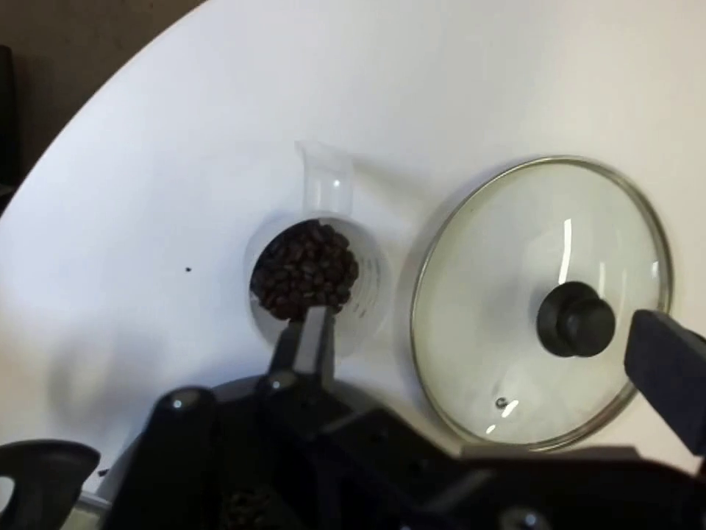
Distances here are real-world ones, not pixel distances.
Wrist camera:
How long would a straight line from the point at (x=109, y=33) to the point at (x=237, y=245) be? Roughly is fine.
93 centimetres
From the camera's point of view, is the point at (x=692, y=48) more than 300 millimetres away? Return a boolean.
true
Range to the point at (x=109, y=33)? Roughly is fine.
108 centimetres
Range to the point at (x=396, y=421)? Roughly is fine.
10 centimetres
